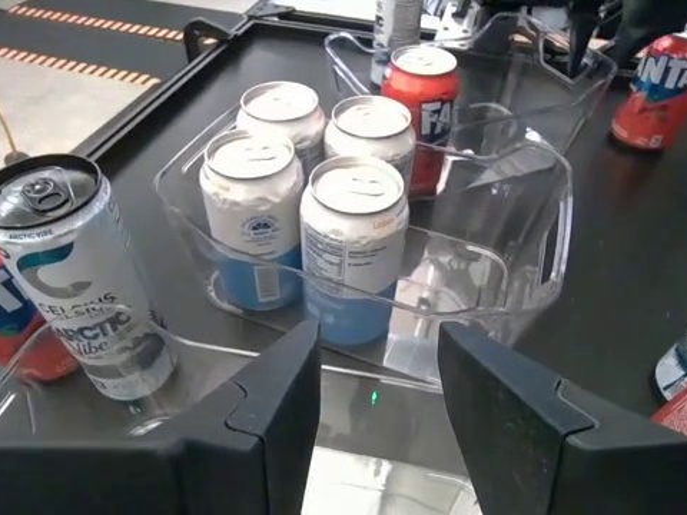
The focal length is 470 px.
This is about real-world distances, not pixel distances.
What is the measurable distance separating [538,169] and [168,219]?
32.5 centimetres

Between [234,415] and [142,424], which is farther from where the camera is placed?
[142,424]

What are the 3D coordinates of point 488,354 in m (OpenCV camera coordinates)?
(0.027, 0.018, 0.085)

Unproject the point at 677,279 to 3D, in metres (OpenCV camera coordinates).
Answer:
(0.292, 0.019, 0.400)

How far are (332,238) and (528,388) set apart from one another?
0.643 ft

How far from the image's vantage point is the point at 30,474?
3.4cm

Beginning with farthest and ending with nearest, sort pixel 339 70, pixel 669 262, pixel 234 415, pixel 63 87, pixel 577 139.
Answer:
pixel 63 87
pixel 339 70
pixel 577 139
pixel 669 262
pixel 234 415

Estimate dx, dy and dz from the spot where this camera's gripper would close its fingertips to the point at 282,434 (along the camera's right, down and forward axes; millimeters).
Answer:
(-19, 4, -46)

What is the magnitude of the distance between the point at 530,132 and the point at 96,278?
49.1 centimetres

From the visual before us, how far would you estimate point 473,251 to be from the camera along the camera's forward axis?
0.415 metres

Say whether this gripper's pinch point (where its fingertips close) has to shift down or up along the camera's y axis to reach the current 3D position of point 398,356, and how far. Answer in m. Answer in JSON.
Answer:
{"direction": "down", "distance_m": 0.053}

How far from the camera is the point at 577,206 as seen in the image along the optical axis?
46.5cm

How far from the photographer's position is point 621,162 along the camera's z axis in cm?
52.2

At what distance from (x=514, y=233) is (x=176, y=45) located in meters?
2.796

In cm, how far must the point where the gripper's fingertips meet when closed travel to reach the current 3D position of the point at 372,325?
21.6

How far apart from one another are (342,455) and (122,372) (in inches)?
5.74

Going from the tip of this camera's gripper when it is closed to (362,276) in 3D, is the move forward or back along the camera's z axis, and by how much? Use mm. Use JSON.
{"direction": "forward", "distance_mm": 172}

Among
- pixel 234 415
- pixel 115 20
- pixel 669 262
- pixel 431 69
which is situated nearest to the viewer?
pixel 234 415

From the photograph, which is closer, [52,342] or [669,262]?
[52,342]

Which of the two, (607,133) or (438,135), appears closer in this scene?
(438,135)

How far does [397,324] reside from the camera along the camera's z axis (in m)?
0.356

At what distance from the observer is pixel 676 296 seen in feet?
1.266

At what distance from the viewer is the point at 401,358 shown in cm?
33.8

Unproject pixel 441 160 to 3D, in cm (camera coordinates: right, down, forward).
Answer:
(8.5, -8.3, 40.0)

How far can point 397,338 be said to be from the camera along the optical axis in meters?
0.350

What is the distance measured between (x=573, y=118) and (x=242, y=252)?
477 mm

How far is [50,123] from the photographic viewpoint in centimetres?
206.9
